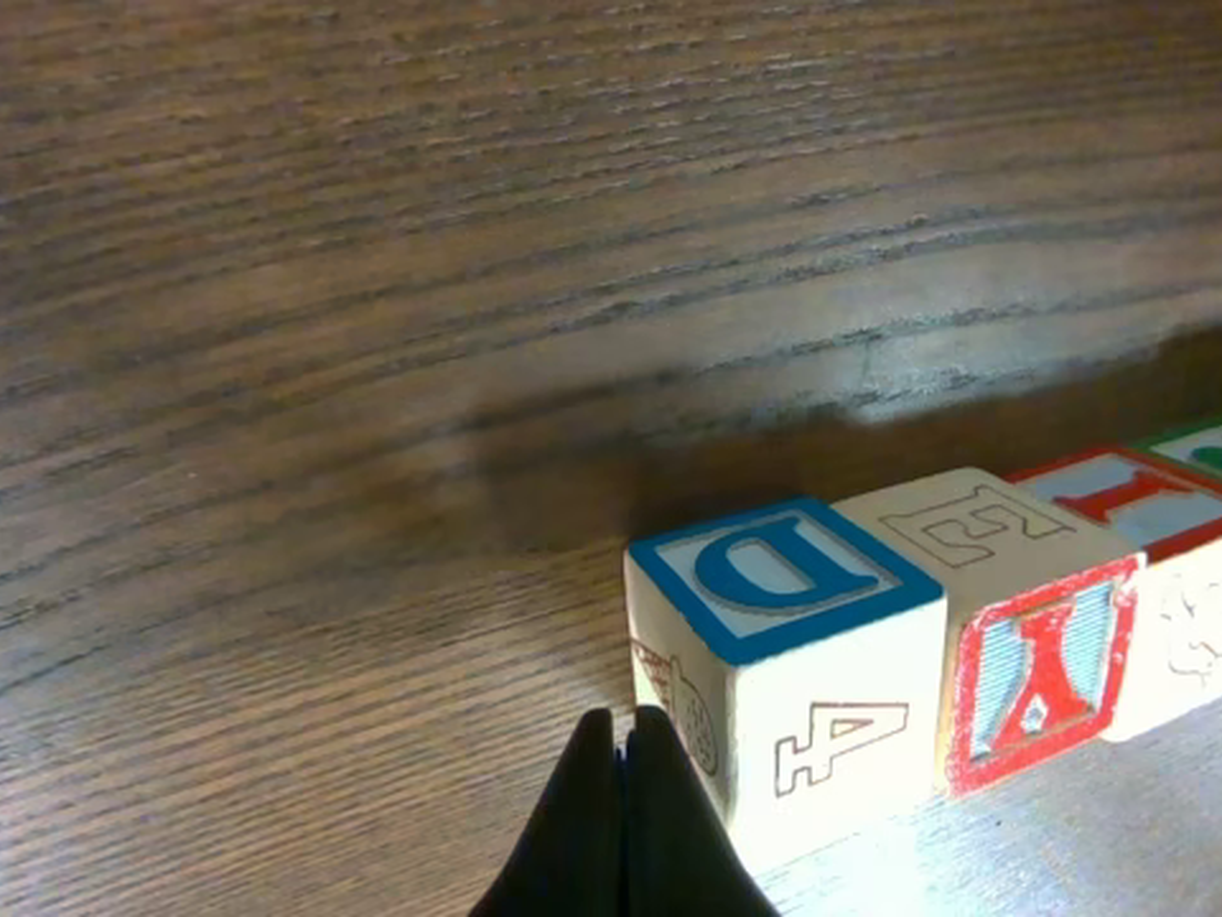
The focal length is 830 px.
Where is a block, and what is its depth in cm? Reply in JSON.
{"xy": [1032, 569], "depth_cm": 10.1}
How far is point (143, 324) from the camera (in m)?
0.080
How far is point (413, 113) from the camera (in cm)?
8.3
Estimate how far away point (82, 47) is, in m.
0.071
